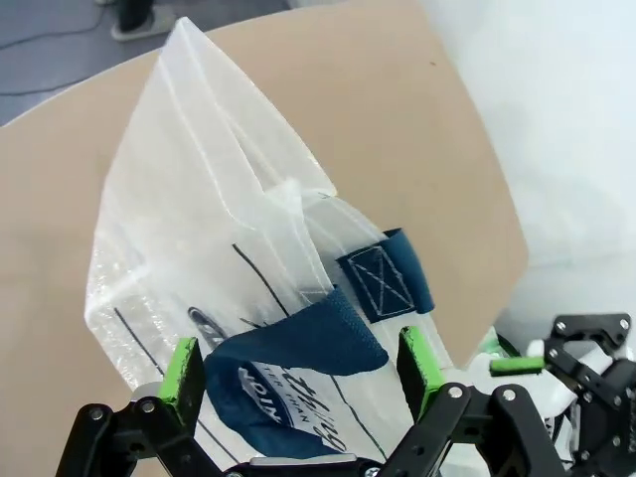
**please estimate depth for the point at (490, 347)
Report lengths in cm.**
~80.3 cm

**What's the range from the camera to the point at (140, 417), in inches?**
~3.4 in

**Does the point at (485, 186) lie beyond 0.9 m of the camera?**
No

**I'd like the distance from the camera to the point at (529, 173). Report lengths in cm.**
~107.7 cm

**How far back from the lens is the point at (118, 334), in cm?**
~28.1 cm

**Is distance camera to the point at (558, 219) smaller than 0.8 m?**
No

